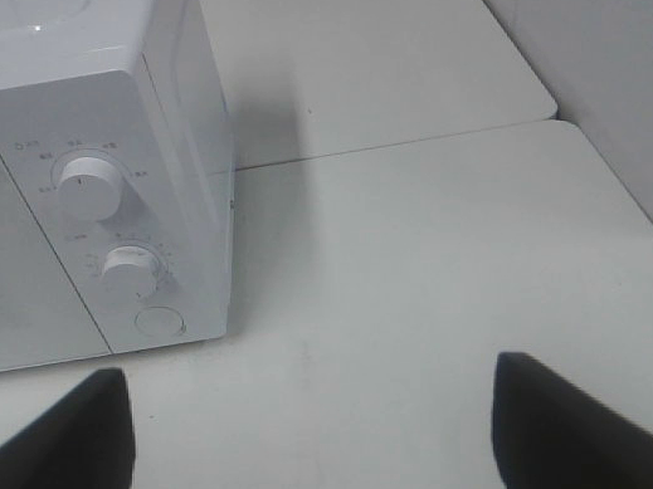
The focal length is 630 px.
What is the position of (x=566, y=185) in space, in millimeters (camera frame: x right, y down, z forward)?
(228, -56, 611)

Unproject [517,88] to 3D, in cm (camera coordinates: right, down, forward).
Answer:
(21.8, -17.9, 73.2)

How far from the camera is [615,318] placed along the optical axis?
497mm

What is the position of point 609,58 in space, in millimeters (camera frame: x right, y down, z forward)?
(247, -163, 566)

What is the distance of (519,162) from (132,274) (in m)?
0.409

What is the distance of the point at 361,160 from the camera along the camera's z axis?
2.183 ft

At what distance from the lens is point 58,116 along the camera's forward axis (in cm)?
34.5

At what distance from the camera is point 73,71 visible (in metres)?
0.333

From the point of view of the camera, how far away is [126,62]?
1.100 feet

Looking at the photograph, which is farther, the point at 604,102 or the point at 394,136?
the point at 394,136

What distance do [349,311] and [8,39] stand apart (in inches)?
12.23

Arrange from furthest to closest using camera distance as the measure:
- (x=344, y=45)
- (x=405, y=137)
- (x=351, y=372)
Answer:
1. (x=344, y=45)
2. (x=405, y=137)
3. (x=351, y=372)

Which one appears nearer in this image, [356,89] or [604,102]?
[604,102]

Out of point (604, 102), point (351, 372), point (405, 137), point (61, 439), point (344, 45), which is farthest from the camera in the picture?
point (344, 45)

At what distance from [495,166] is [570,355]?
0.757ft

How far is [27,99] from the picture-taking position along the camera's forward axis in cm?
33.7

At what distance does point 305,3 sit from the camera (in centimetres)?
96.7

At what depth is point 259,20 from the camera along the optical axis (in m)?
0.935

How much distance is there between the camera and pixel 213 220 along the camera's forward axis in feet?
1.629

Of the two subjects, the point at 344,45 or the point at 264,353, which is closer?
the point at 264,353

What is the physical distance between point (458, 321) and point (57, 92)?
0.334 meters

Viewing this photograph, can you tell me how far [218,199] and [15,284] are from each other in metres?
0.170

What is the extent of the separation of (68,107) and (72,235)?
0.317 ft
